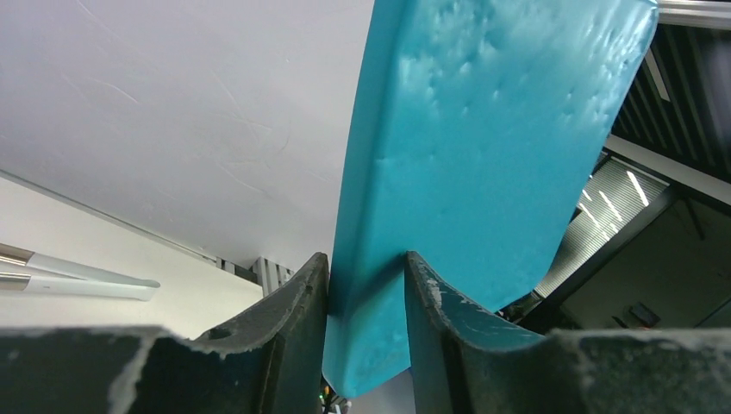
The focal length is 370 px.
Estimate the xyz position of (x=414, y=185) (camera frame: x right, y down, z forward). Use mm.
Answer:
(15, -8, 130)

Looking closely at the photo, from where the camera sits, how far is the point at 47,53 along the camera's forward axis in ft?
1.69

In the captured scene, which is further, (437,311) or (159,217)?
(159,217)

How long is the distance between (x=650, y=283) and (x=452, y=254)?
3.88 metres

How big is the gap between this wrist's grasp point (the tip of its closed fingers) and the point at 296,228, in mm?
668

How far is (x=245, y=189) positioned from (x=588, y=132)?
2.041 ft

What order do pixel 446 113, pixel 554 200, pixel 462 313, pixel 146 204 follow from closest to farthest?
1. pixel 462 313
2. pixel 446 113
3. pixel 554 200
4. pixel 146 204

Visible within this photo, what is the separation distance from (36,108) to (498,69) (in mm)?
680

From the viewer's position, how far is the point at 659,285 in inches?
123.05

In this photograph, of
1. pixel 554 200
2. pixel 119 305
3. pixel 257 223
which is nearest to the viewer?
pixel 554 200

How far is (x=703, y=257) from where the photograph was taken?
3060 mm

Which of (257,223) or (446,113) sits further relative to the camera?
(257,223)

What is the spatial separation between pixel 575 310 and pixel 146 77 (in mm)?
3764

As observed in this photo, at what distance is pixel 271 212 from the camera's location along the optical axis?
0.76 metres

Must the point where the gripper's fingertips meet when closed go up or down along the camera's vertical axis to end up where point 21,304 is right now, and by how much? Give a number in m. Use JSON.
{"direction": "down", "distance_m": 0.085}

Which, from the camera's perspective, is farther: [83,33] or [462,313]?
[83,33]

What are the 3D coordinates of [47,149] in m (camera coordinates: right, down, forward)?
(-0.502, -0.091, 0.572)

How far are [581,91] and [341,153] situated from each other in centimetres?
58.2

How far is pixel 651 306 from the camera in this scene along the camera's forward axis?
121.07 inches

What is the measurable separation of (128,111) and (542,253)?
2.064 feet

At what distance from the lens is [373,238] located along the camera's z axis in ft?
0.41

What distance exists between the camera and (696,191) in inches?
124.51

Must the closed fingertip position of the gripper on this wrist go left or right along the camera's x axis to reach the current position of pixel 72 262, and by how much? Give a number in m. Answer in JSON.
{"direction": "left", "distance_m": 0.360}

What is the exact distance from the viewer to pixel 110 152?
603 mm

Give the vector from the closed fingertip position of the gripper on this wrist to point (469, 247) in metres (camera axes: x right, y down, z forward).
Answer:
(0.047, 0.000, 0.023)

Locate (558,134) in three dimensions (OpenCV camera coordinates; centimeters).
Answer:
(9.5, -3.7, 18.8)

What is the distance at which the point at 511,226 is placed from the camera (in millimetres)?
194
